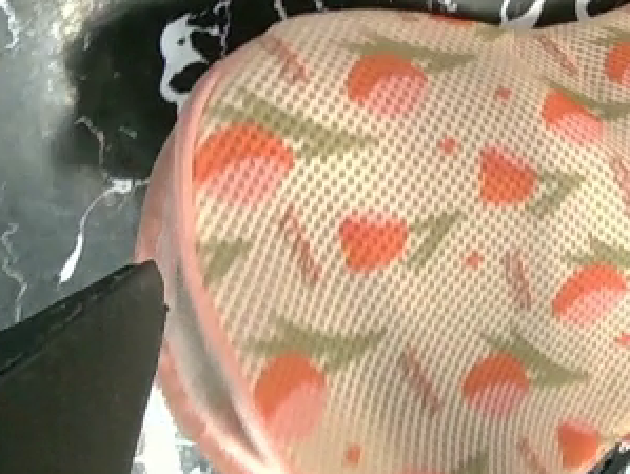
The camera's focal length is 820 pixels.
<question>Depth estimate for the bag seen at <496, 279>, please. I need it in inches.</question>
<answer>10.3</answer>
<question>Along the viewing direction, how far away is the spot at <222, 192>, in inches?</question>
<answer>8.7</answer>
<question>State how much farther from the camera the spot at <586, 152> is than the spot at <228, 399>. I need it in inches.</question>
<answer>2.3</answer>
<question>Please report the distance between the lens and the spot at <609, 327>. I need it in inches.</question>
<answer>11.3</answer>
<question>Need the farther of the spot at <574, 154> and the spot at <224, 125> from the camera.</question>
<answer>spot at <574, 154></answer>
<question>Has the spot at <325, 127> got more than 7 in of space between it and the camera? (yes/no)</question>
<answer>yes</answer>
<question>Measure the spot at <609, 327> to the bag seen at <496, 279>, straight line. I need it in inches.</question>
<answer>2.2</answer>
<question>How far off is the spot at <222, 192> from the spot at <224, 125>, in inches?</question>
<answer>0.7</answer>
